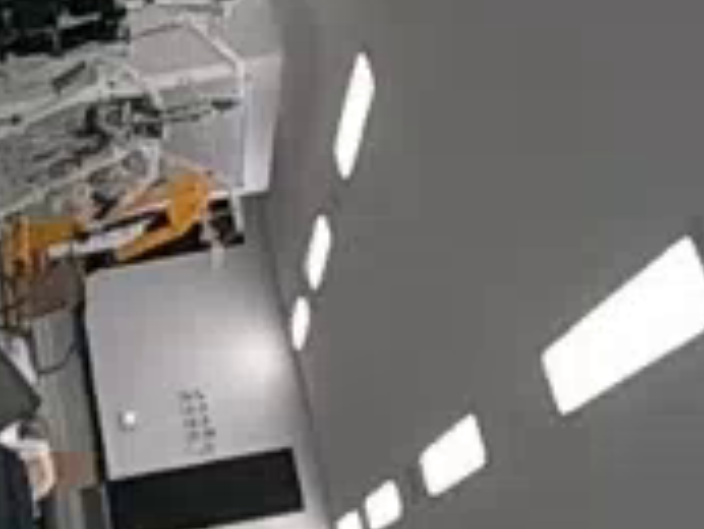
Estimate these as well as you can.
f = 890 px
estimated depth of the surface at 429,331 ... 5501 millimeters
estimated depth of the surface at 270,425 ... 8136 millimeters
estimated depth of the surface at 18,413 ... 1395 millimeters
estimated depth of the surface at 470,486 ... 5279 millimeters
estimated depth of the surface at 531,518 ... 4479 millimeters
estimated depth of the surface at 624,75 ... 3091 millimeters
